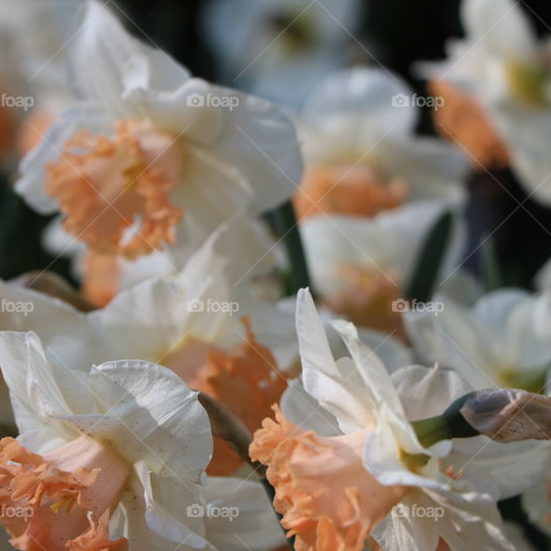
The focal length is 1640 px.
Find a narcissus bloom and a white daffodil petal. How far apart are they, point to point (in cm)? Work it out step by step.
Narcissus bloom: at (109, 486), depth ≈ 41.9 cm
White daffodil petal: at (155, 417), depth ≈ 40.9 cm
Difference across the image ≈ 2.2 cm
Depth difference = 41.9 − 40.9 = 1.0 cm
Straight-line distance = √(difference across the image² + depth difference²) = √(2.2² + 1.0²) = 2.4 cm
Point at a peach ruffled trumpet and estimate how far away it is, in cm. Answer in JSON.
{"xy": [322, 495], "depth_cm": 40.1}
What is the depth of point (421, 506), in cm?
40.8
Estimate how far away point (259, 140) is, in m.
0.507
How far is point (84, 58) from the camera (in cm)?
52.6
